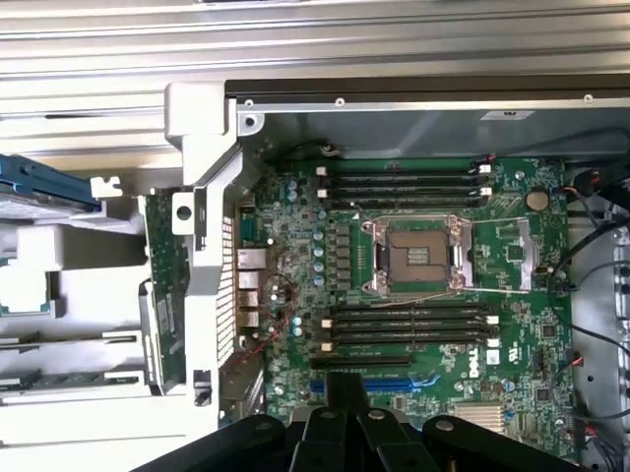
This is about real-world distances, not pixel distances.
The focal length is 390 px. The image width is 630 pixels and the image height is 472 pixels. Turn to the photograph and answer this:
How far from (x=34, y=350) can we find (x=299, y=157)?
0.313m

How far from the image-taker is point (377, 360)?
0.354m

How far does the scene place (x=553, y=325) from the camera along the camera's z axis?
1.170 ft

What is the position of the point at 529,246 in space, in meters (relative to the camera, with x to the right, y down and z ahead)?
(0.170, 0.005, 0.304)

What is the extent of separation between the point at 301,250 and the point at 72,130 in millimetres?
260

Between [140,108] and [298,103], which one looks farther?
[140,108]

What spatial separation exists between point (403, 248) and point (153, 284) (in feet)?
0.710

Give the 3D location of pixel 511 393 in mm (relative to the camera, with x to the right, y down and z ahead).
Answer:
(182, 142, 355)

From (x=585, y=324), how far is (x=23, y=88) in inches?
23.53

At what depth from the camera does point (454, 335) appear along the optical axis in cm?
35.4

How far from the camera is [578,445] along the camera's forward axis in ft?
1.156

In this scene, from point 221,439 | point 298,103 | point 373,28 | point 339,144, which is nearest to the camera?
point 221,439

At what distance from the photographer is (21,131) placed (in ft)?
1.259

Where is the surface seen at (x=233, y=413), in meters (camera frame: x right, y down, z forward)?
(-0.051, 0.110, 0.245)

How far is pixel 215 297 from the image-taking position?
208 millimetres

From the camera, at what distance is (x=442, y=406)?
35.5 cm

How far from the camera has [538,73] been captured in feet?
1.227

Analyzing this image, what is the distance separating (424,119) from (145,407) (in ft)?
1.172

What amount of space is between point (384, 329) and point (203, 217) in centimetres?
20.6

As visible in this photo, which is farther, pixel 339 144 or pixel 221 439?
pixel 339 144

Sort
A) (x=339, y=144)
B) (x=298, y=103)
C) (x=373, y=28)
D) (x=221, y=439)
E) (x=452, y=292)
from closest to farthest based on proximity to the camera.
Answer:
1. (x=221, y=439)
2. (x=298, y=103)
3. (x=339, y=144)
4. (x=452, y=292)
5. (x=373, y=28)

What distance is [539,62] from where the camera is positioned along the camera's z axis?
37.4 cm

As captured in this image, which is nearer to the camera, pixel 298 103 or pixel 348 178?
pixel 298 103
